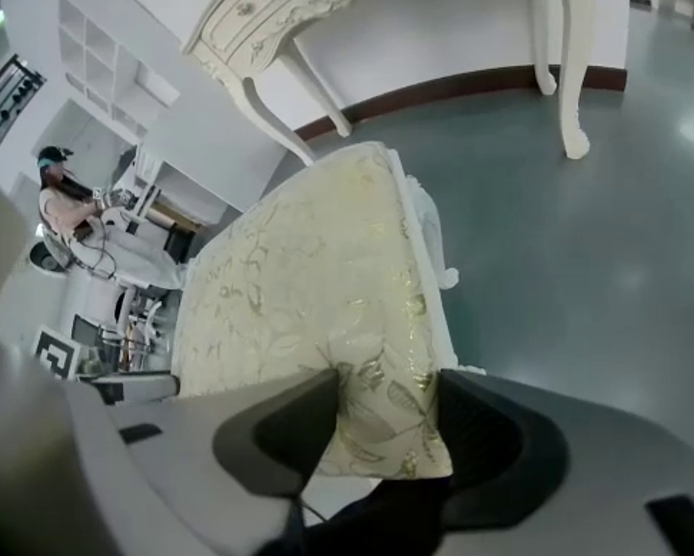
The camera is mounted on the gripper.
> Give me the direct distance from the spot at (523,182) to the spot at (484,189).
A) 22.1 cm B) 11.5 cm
B
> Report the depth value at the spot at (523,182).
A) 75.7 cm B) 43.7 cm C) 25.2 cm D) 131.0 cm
B
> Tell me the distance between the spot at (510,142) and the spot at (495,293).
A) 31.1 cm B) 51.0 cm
B
